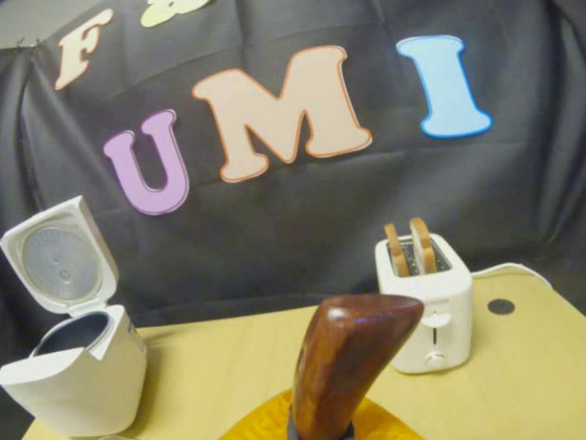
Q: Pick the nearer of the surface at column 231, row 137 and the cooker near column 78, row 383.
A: the cooker near column 78, row 383
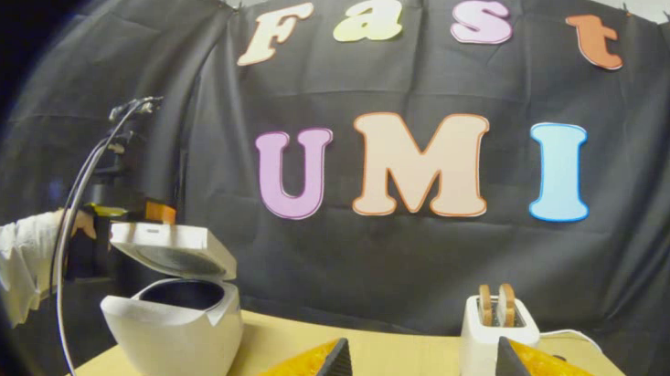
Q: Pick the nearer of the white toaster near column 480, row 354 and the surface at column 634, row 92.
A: the white toaster near column 480, row 354
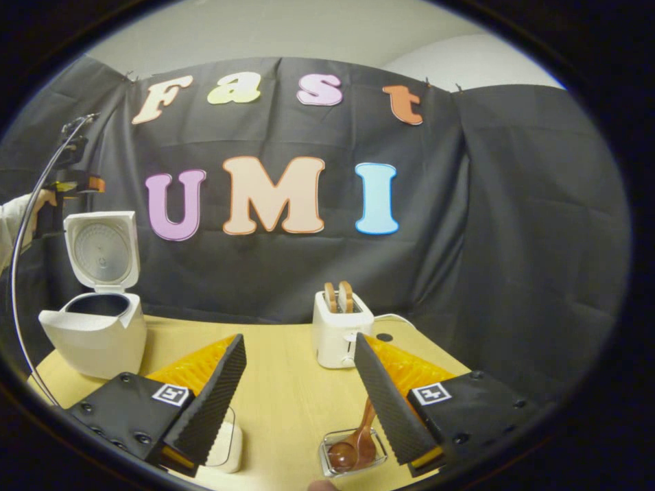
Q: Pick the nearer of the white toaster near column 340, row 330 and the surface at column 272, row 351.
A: the white toaster near column 340, row 330
